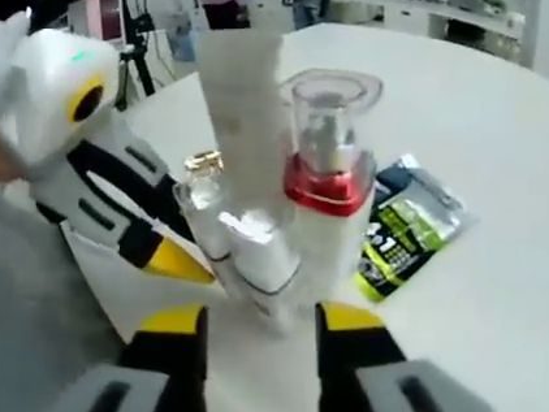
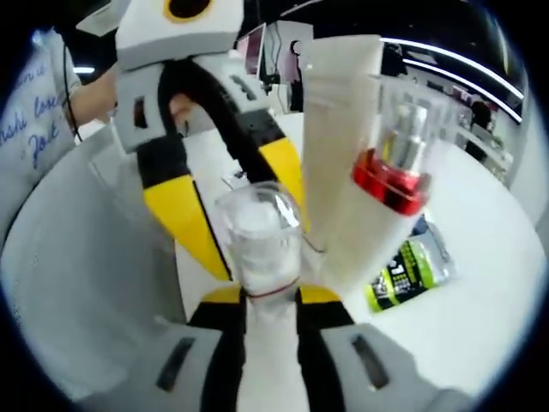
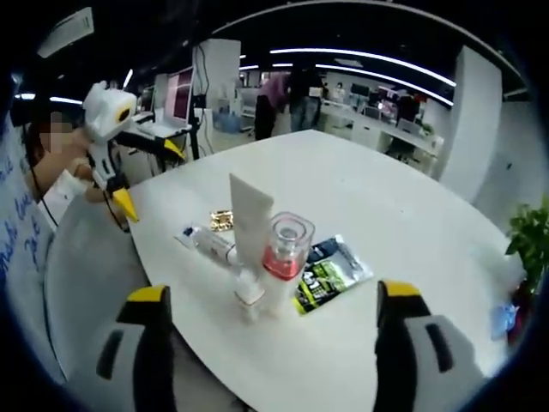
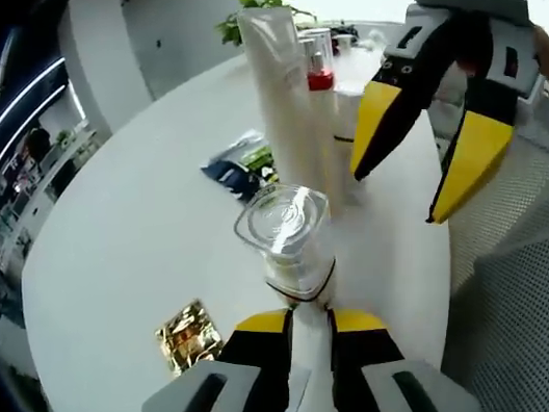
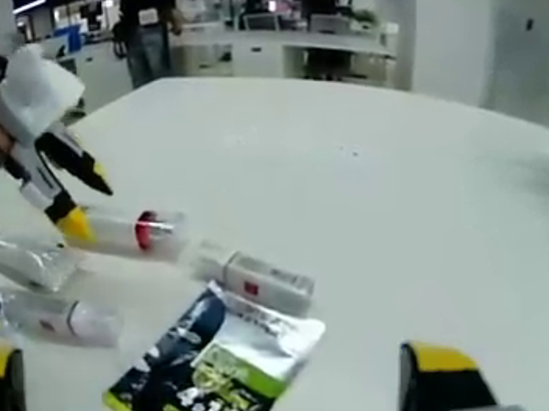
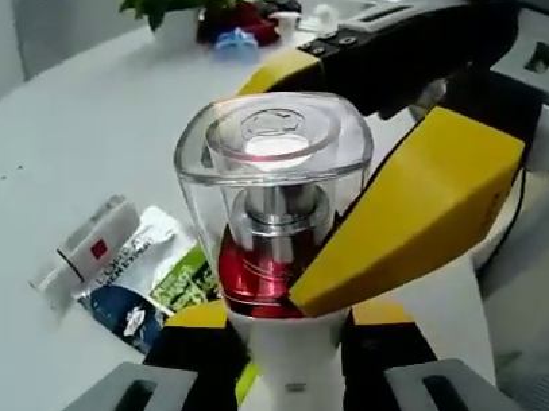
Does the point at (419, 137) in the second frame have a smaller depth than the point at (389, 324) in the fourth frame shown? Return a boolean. true
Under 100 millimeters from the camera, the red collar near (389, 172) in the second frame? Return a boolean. true
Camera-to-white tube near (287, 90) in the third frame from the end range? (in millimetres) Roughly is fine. 110
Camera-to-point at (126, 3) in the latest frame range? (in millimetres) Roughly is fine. 579
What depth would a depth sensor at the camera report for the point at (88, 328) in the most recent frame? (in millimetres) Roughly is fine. 172
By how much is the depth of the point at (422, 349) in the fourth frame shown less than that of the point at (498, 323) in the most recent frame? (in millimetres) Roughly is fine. 71
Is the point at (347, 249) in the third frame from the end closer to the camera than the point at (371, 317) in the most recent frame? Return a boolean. false
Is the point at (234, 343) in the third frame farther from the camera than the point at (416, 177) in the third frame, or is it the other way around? point at (416, 177) in the third frame
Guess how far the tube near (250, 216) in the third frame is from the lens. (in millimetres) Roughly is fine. 168
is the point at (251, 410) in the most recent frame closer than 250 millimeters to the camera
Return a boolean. true
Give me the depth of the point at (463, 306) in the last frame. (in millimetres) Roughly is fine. 191
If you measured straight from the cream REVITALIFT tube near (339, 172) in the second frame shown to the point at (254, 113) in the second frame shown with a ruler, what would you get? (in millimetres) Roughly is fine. 55
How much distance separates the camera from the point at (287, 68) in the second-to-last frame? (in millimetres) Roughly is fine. 2301
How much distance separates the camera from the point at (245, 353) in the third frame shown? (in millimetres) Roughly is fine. 176
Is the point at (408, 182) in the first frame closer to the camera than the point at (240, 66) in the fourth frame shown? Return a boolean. true
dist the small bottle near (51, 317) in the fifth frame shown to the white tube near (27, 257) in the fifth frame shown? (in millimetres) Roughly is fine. 103
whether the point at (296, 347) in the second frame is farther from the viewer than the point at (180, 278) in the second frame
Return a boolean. false
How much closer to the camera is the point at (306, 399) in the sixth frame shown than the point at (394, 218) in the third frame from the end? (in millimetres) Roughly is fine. 43
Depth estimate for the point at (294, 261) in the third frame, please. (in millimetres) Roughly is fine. 157
